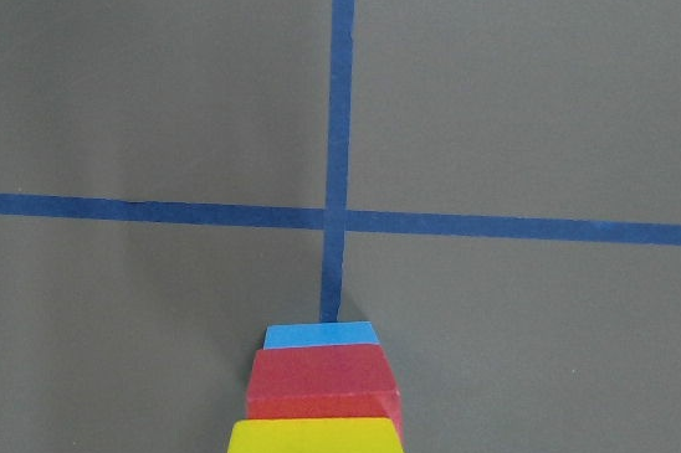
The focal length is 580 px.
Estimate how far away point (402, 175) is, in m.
0.270
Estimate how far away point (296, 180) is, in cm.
27.0
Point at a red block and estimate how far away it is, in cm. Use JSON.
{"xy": [339, 380], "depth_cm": 20.1}
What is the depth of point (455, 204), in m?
0.271
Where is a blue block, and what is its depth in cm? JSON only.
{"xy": [339, 333], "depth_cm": 26.2}
